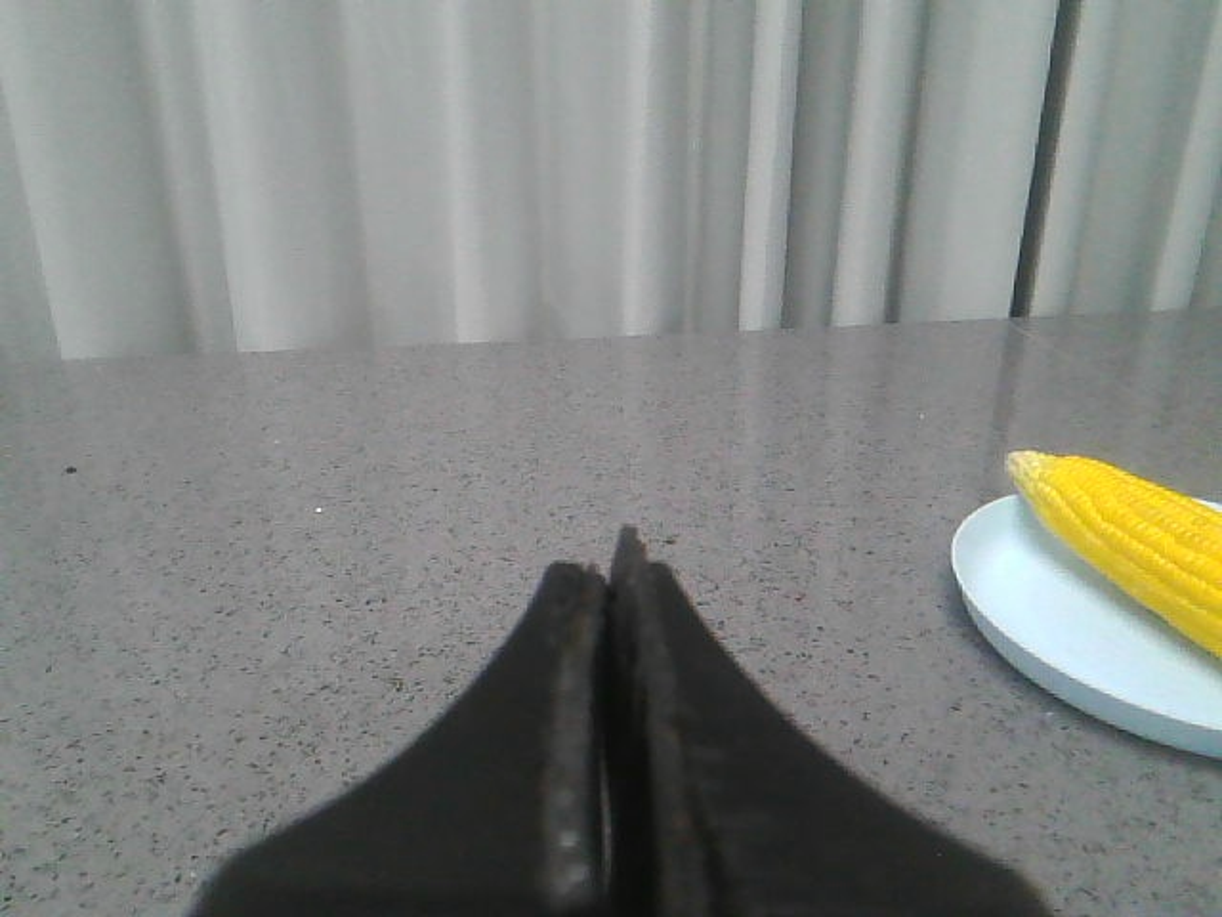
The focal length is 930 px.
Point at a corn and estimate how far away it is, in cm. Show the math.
Location: (1148, 535)
Endpoints: (1102, 573), (1163, 488)
Size in pixels = √((1163 - 1102)² + (573 - 488)²) = 105 px
True size ≈ 4.5 cm
Distance = focal length × true size / size in pixels = 930 × 4.5 / 105 = 39.9 cm
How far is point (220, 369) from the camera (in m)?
0.716
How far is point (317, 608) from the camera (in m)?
0.419
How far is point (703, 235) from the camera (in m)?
0.784
